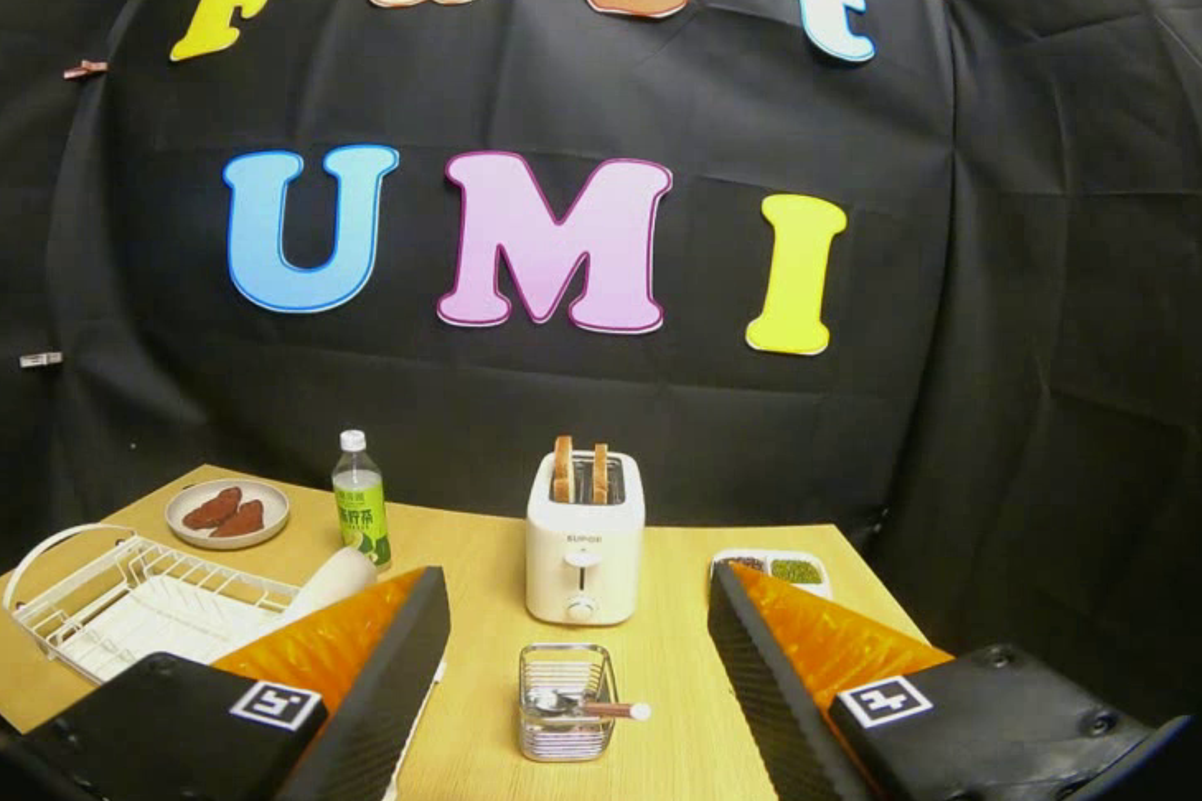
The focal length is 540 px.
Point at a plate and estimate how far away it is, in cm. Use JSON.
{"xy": [256, 491], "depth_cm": 71.6}
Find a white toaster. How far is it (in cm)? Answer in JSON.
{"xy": [579, 536], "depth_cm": 50.0}
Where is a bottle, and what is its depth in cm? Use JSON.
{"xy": [358, 483], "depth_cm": 56.9}
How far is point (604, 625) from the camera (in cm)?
54.4
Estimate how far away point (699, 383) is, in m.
0.86
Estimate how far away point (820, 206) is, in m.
0.84
